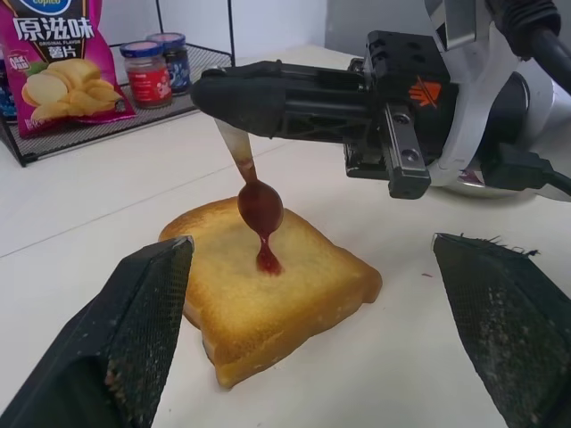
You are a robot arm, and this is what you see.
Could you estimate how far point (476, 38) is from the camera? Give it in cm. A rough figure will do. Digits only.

12

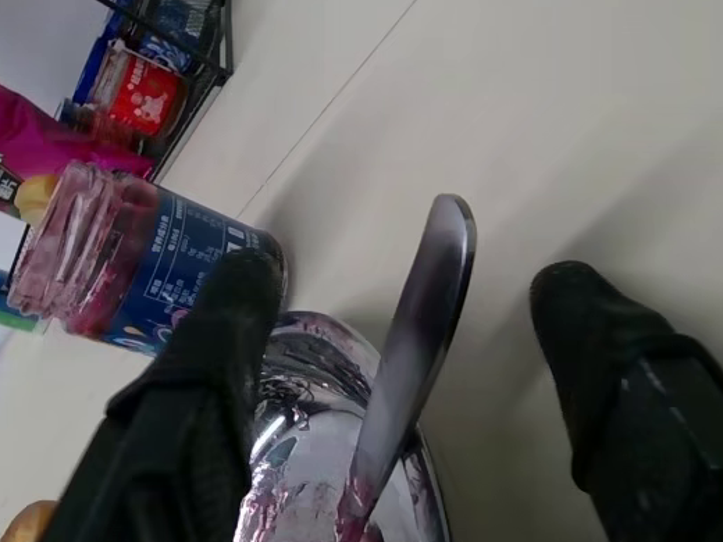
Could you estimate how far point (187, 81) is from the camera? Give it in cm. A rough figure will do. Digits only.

47

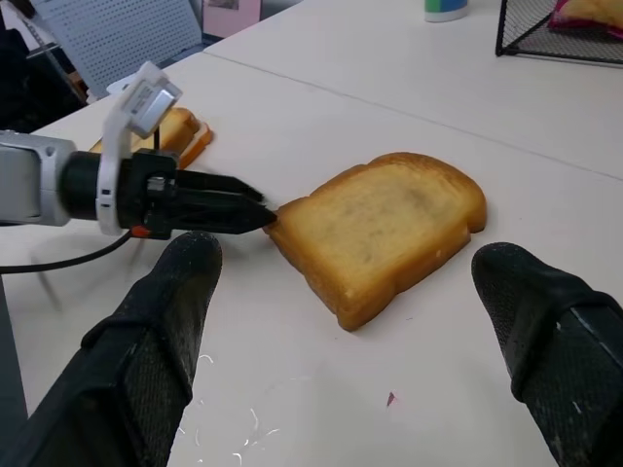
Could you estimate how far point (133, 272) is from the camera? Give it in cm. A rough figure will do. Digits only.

30

